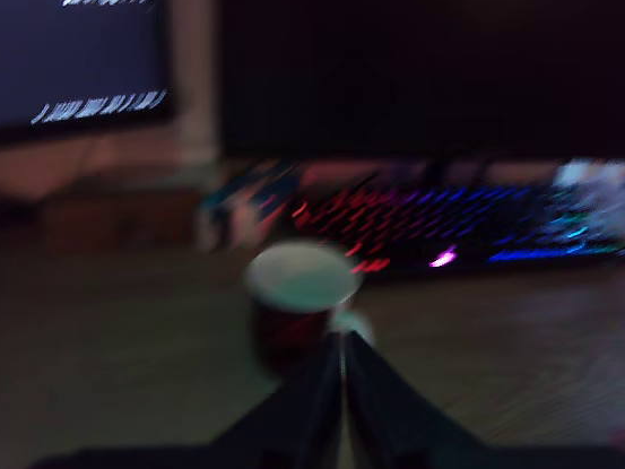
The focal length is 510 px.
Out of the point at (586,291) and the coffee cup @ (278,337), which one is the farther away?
the point at (586,291)
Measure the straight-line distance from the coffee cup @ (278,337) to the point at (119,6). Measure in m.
0.300 meters
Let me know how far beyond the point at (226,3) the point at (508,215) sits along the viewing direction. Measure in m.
0.157 meters
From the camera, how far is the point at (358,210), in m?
0.534 meters
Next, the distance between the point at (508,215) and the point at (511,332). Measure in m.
0.154 meters
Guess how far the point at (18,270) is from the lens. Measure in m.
0.467 meters
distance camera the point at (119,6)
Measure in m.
0.424 meters
